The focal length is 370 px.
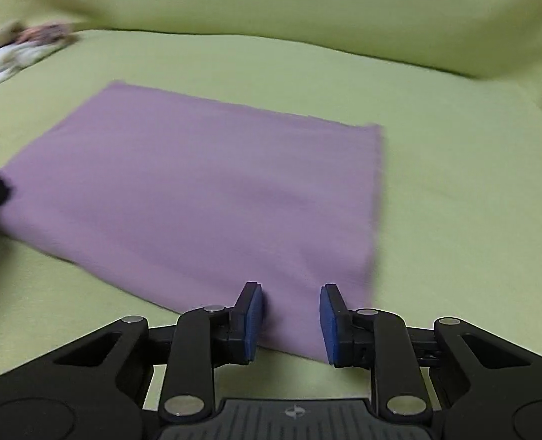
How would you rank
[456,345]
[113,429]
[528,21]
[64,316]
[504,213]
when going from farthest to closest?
[528,21]
[504,213]
[64,316]
[456,345]
[113,429]

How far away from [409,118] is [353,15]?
0.19 meters

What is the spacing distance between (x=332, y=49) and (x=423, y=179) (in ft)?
0.99

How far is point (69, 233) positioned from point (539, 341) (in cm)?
30.4

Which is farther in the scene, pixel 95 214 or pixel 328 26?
pixel 328 26

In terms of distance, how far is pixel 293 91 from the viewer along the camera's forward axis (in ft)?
1.30

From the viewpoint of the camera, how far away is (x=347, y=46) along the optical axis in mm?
489

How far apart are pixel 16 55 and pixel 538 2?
76.4 centimetres

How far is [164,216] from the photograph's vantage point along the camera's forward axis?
0.753 ft

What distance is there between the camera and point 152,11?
0.55 meters

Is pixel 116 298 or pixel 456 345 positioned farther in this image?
pixel 116 298

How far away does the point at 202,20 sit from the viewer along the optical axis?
21.03 inches

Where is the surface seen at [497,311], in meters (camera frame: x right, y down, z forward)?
(0.140, 0.058, 0.198)

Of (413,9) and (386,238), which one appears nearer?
(386,238)

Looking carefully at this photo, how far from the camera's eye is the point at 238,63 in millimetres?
457

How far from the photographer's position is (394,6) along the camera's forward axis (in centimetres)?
42.9

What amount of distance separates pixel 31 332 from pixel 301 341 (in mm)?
146

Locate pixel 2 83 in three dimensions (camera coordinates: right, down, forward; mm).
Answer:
(-406, -199, 428)

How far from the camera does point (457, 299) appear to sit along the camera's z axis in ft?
0.67

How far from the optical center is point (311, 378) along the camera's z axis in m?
0.15

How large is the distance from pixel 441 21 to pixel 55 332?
53.5 centimetres

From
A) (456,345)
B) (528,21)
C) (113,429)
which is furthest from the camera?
(528,21)

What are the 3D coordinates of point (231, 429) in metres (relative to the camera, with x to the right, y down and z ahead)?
(-0.007, 0.034, 0.054)
